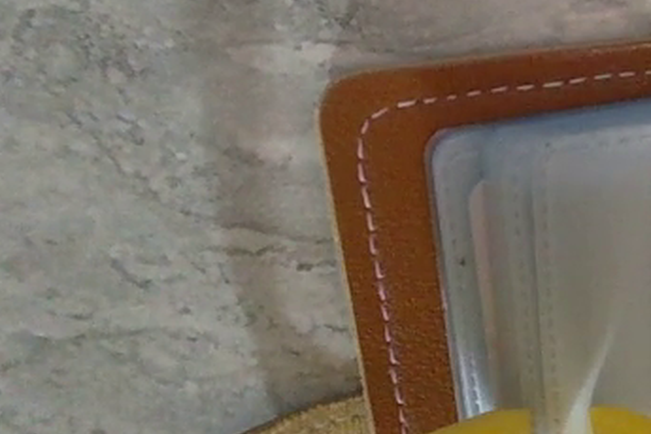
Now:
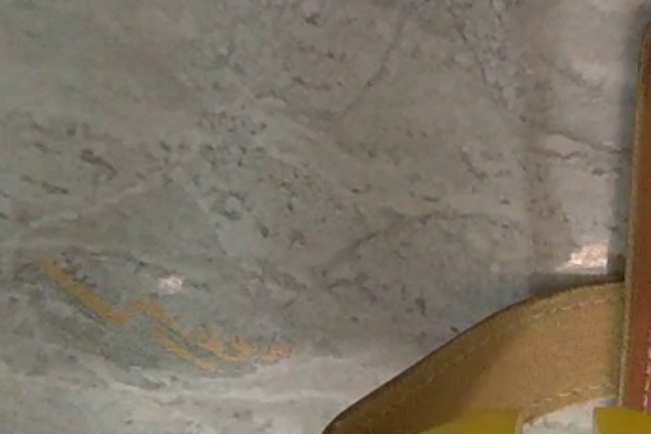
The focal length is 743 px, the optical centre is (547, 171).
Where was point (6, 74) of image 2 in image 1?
out of view
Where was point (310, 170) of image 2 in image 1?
out of view
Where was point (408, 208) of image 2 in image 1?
[52, 330]
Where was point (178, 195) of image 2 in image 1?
out of view
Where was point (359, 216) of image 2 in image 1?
out of view
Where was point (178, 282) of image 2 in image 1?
out of view
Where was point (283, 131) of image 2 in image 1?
out of view
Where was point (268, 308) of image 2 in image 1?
out of view
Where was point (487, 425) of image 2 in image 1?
on the gripper
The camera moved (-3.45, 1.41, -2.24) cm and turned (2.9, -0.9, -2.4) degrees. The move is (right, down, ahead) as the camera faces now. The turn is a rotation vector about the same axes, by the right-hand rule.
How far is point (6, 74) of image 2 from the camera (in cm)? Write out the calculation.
In image 1: out of view, so can't triangulate
Depth by eye ~ 8.5 cm
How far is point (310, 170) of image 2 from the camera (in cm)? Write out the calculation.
In image 1: out of view, so can't triangulate
Depth by eye ~ 9.7 cm
